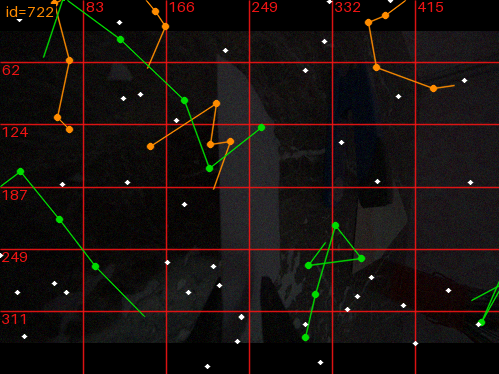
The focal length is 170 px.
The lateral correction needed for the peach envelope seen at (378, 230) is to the right.
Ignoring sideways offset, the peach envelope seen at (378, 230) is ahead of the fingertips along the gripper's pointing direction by 19.9 centimetres.
